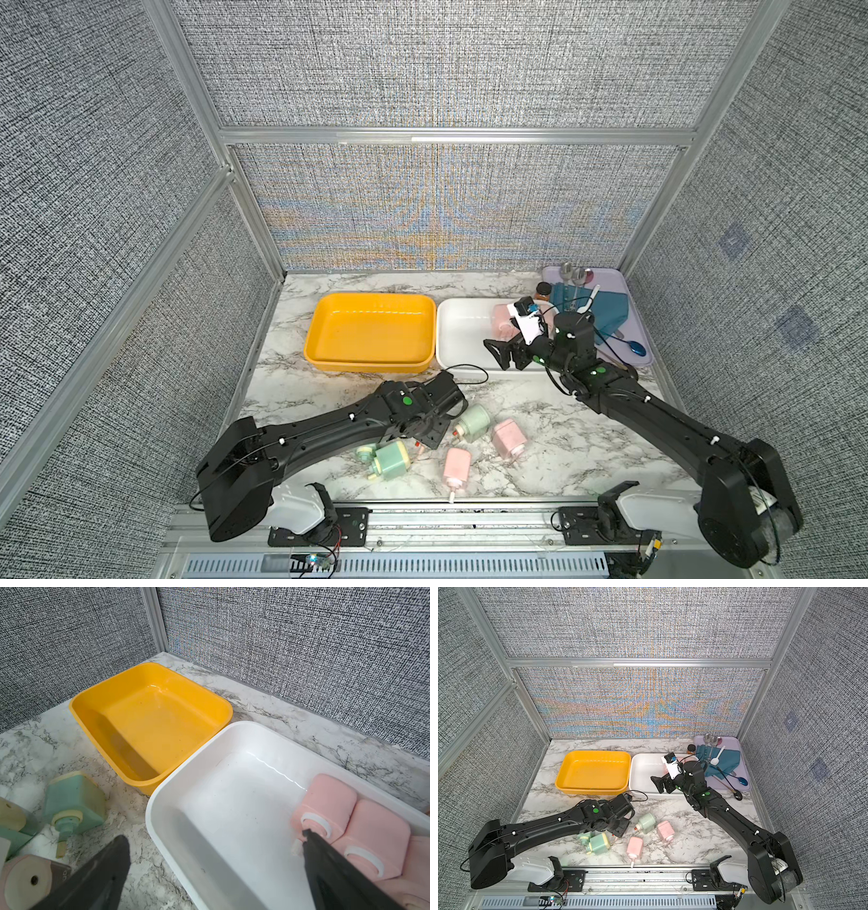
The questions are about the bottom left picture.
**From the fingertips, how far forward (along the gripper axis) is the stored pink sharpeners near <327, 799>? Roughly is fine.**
119 mm

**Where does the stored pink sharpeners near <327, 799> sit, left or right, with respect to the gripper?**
right

